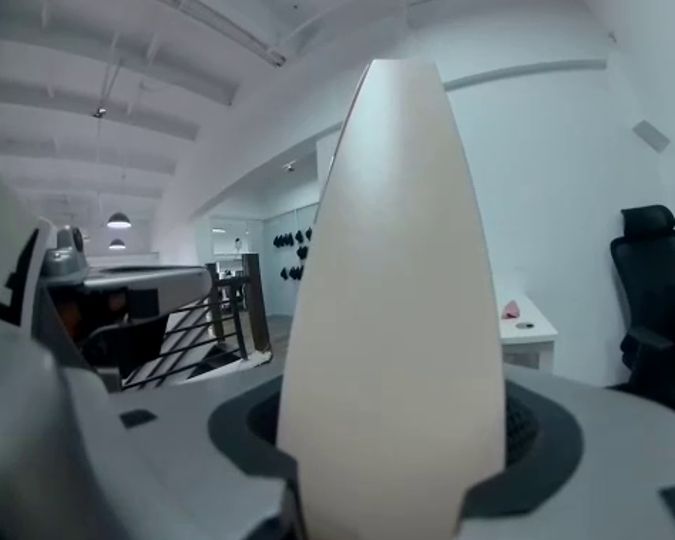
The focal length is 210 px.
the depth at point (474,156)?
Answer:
0.998 m
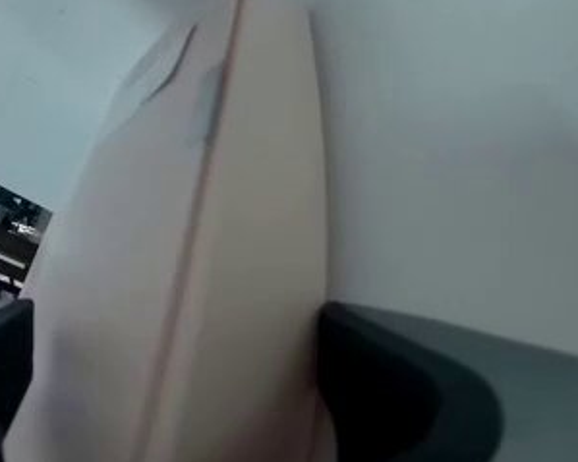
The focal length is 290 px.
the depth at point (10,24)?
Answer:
0.211 m
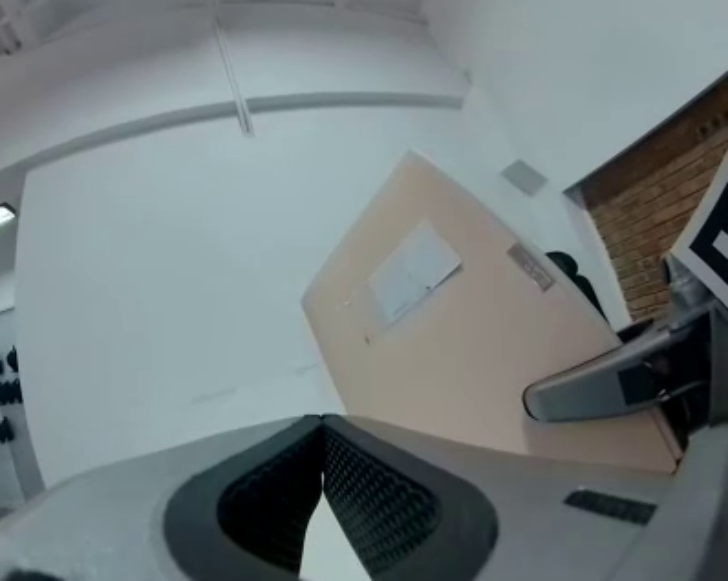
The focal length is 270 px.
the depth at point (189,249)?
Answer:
0.810 m
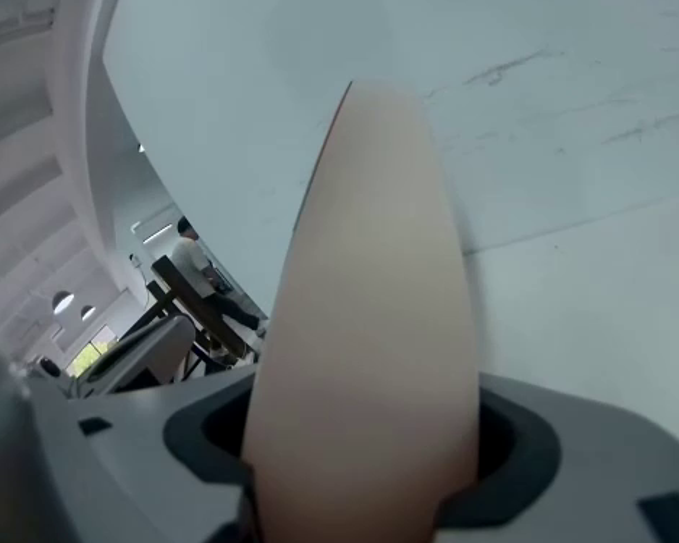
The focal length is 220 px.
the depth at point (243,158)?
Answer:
0.481 m
